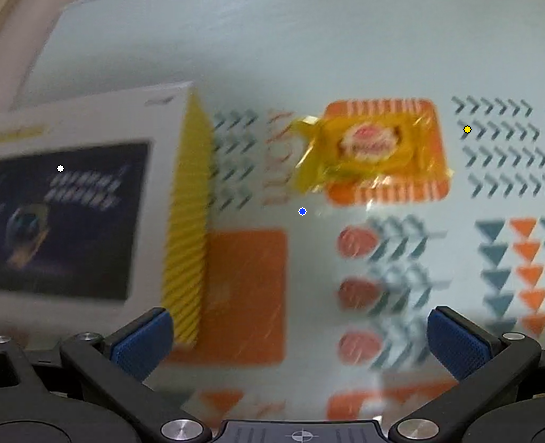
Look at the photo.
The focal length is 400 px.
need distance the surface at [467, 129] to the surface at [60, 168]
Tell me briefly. Estimated: 13.3 inches.
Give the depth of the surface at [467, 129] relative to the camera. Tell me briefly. Roughly 12.5 inches from the viewpoint.
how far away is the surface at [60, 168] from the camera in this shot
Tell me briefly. 10.4 inches, roughly.
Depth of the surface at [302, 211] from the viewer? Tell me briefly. Approximately 12.1 inches.
